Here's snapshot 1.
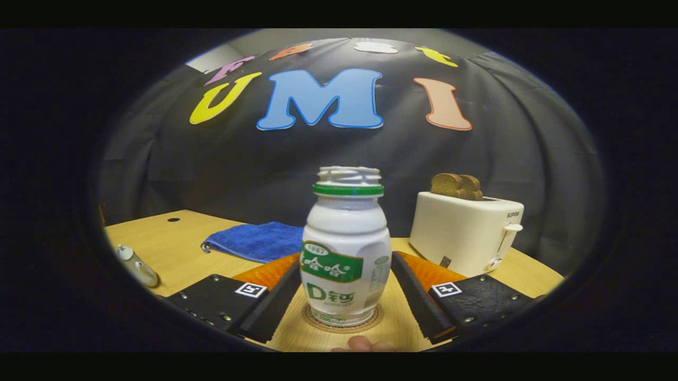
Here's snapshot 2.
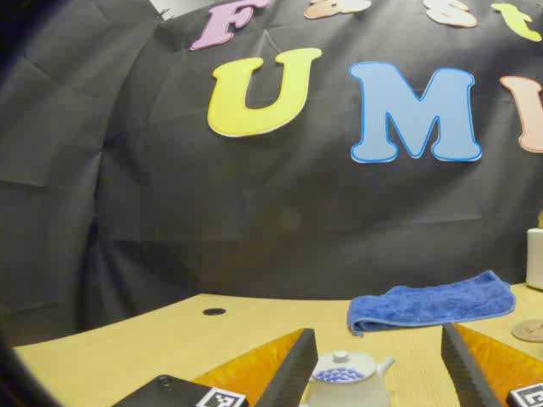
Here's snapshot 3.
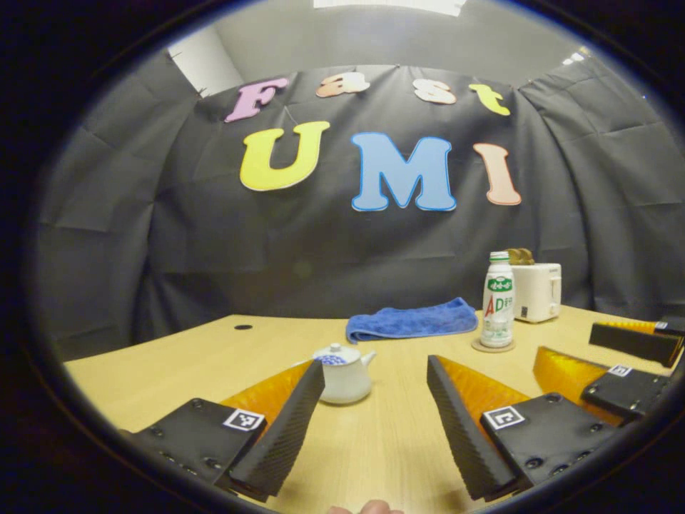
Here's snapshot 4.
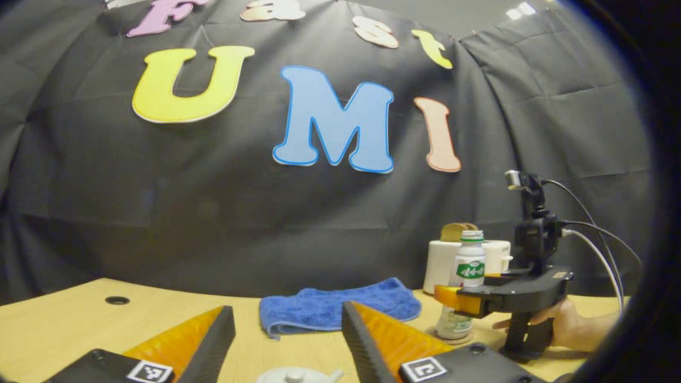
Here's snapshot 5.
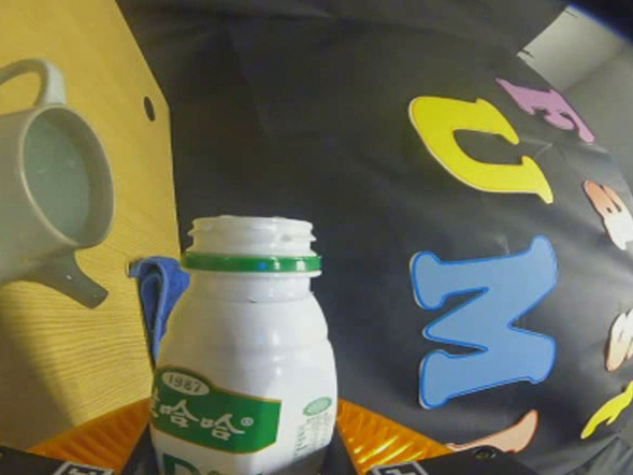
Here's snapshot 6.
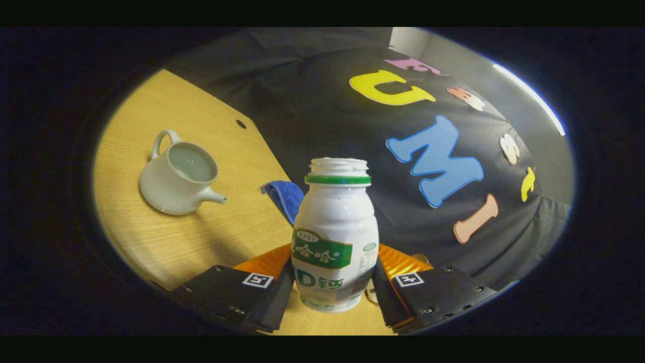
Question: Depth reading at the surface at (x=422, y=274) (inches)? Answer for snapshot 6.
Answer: Relative to the camera, the surface at (x=422, y=274) sits at a depth of 2.6 in.

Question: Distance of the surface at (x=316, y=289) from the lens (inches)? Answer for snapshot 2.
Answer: The distance from the camera to the surface at (x=316, y=289) is 26.5 in.

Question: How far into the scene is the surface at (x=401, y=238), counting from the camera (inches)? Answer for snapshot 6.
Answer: The camera sees the surface at (x=401, y=238) at a depth of 19.0 in.

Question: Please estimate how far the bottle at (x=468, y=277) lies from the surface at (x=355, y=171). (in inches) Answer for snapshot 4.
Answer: The actual distance between the bottle at (x=468, y=277) and the surface at (x=355, y=171) is close to 16.8 in.

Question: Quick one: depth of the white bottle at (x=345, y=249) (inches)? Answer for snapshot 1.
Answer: The distance between the camera and the white bottle at (x=345, y=249) comes out to 3.2 in.

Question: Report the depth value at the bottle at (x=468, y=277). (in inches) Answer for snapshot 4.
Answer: Looking through the camera, the bottle at (x=468, y=277) is about 12.7 in away.

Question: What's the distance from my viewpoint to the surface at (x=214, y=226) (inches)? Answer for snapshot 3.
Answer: The distance from the camera to the surface at (x=214, y=226) is 30.5 in.

